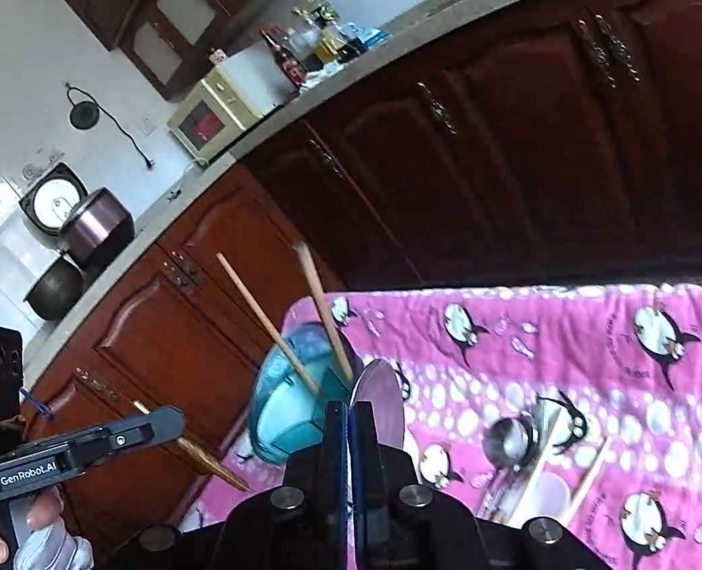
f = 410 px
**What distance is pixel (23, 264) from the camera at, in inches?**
about 50.3 in

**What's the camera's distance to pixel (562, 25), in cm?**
about 59.1 cm

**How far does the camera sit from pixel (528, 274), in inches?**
about 44.5 in

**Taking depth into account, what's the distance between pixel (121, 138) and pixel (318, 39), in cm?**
about 102.6 cm

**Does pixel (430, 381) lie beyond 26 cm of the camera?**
yes

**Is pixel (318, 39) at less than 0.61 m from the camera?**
no

